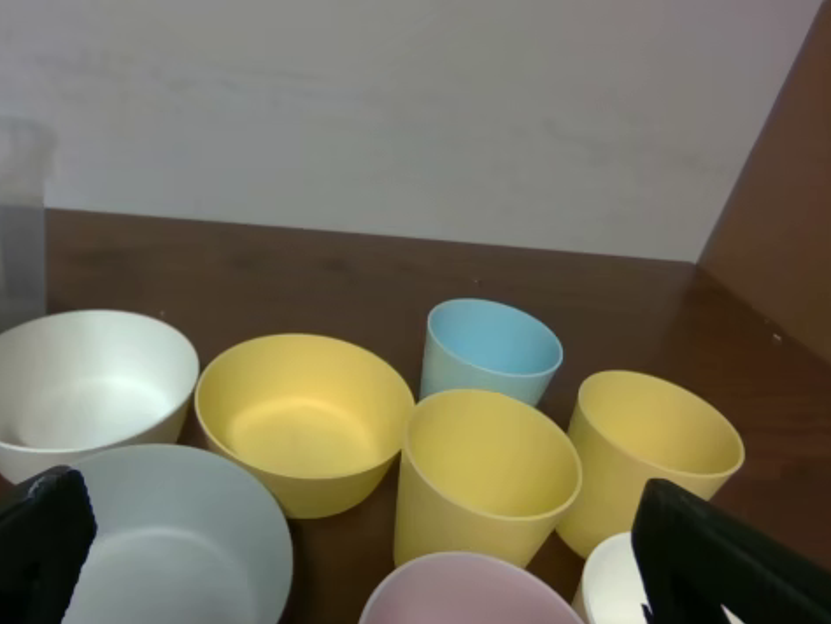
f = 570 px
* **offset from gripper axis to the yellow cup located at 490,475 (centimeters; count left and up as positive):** [-6.7, -12.1]
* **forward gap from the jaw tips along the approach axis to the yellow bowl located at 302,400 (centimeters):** 23.9
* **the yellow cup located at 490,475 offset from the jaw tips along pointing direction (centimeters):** 15.4
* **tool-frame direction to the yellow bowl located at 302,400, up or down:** down
